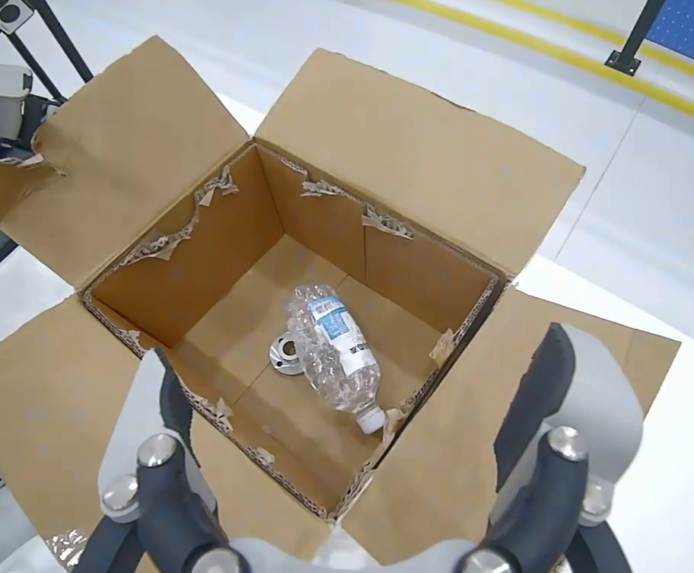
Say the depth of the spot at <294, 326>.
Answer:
43.2 centimeters
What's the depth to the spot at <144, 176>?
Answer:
37.3 centimeters
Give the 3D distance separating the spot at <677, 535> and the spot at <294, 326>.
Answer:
45.9 centimeters
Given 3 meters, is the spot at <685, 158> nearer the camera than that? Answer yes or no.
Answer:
yes
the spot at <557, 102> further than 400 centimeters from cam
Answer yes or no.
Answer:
no
